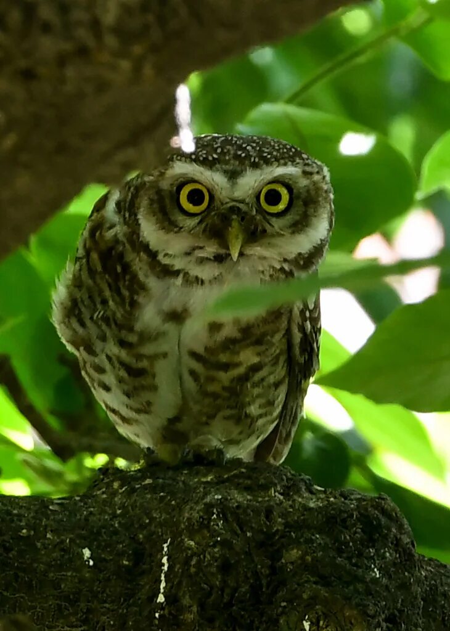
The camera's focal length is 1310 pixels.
**Camera-to-twig @ (360,53) range?**
64.9 cm

**Estimate the camera's range to the owl.**
67.1 cm

**From the camera's point of view, which is nearer: the green leaf @ (344,166) or pixel (167,1)?**
Pixel (167,1)

**Pixel (111,217) vs pixel (239,40): how much deeper into the scene is the first?**
34.1 cm

**Can you tell how far pixel (272,512) is from the camera?**
48.2 cm

